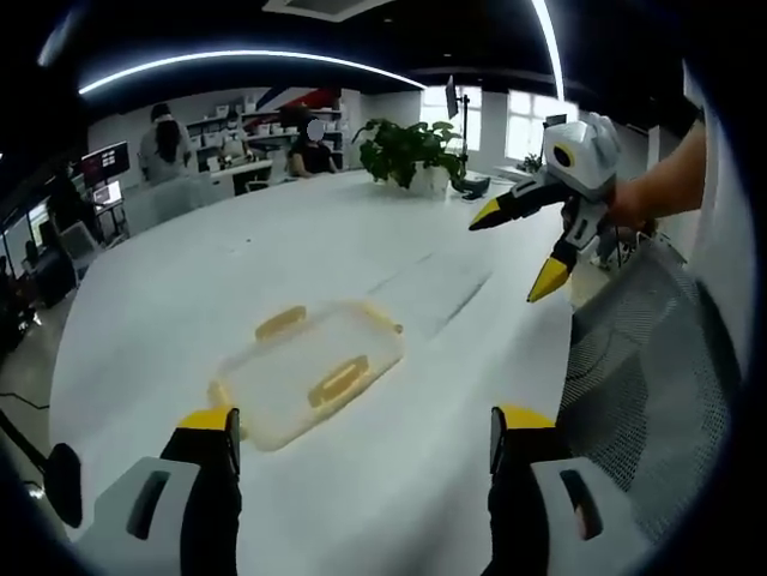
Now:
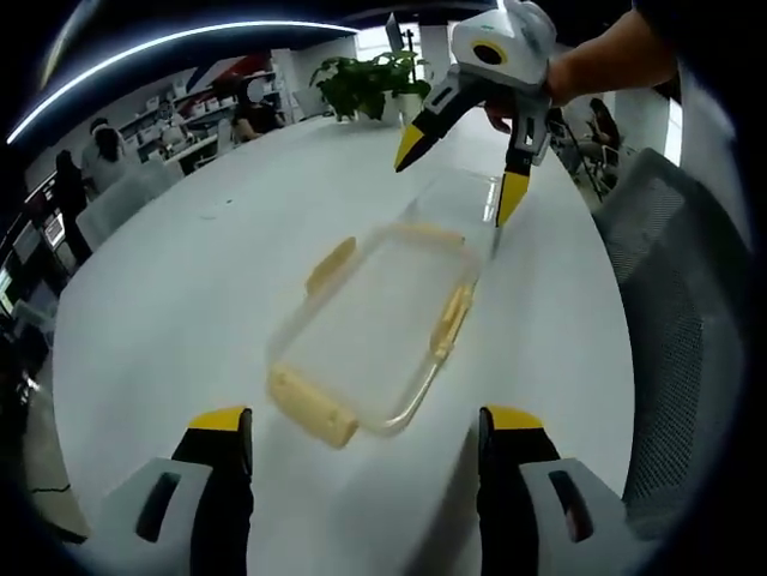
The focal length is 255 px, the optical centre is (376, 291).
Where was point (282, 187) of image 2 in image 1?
[291, 241]
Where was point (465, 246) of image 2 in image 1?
[401, 333]
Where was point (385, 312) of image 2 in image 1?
[305, 369]
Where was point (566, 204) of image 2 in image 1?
[546, 302]
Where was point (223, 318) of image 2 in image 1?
[203, 336]
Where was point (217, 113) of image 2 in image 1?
[280, 138]
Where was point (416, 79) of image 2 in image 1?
[447, 153]
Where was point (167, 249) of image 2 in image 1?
[188, 264]
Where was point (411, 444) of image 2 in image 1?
[274, 463]
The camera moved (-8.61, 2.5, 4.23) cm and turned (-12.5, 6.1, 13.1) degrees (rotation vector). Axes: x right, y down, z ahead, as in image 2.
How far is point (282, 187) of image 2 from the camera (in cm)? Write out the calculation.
In image 1: (291, 241)
Lens distortion: too large to triangulate
Estimated depth ≈ 39.0 cm
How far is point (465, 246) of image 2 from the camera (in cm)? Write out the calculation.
In image 1: (401, 333)
Lens distortion: small
With the camera's turn undone = (401, 333) rotated by (12.5, -6.1, -13.1) degrees = (376, 274)
Parallax in x = 376 - 465 = -89 px
Pixels from centre = 376 - 376 = 0 px
Depth = (focal length × move right - pixels from centre × move ahead) / parallax = (255 × (-8.61) - 0 × 4.23) / (-89) = (-2195.55 - 0) / (-89) = -2195.55 / (-89) = 24.7 cm
